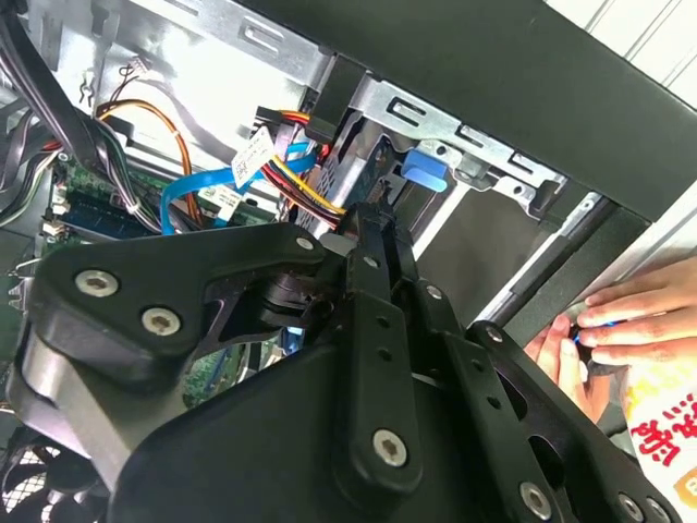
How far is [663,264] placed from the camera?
0.41m

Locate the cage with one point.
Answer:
[457, 131]

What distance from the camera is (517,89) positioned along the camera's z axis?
0.13 metres

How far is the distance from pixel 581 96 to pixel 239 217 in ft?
0.81

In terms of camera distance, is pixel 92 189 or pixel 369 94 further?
pixel 92 189

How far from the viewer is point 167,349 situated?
0.07 metres

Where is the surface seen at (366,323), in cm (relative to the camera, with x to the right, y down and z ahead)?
(0.4, 1.3, 8.8)

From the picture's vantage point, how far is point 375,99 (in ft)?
0.43

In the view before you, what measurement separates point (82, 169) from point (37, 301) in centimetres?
27.2

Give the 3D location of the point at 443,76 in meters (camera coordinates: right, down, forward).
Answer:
(0.028, -0.052, 0.124)

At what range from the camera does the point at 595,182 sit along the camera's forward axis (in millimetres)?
147

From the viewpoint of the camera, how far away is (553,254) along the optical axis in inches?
6.77

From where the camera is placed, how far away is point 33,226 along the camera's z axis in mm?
323

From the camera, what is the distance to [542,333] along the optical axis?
44.6 centimetres

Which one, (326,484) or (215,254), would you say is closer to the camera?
(326,484)

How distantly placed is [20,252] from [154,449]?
338 millimetres

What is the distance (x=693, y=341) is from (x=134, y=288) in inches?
17.45

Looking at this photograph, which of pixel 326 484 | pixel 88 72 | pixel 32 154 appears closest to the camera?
pixel 326 484
